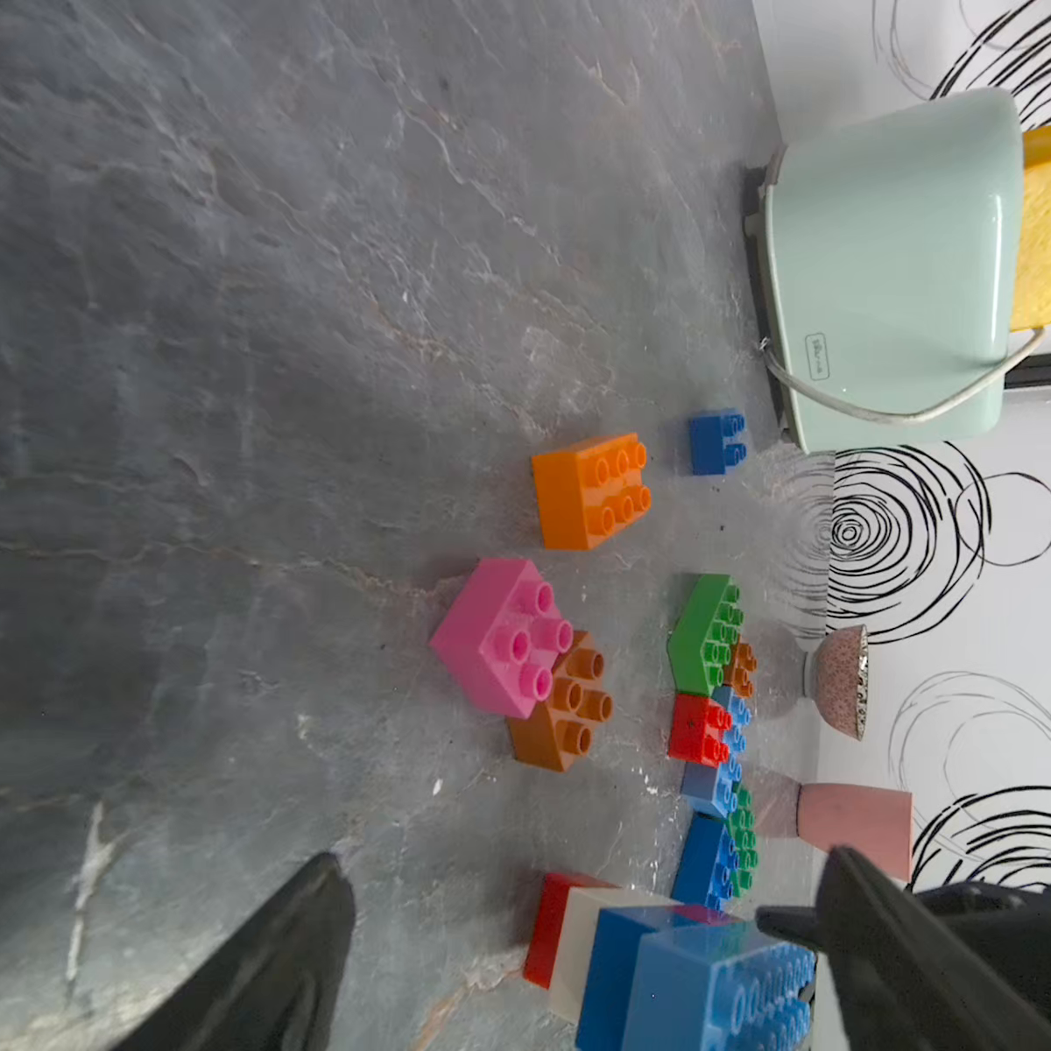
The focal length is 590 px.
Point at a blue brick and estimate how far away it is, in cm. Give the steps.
Location: (719, 454)
Edges: (716, 410), (720, 473)
Size in the image = √((720 − 716)² + (473 − 410)²) = 63 px
Physical size ≈ 3.4 cm
Distance = focal length × physical size ÷ size in the image = 590 × 3.4 ÷ 63 = 31.8 cm
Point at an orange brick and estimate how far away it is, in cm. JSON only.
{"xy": [590, 494], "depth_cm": 20.1}
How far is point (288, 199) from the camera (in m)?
0.13
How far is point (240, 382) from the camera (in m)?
0.12
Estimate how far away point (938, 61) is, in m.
0.50
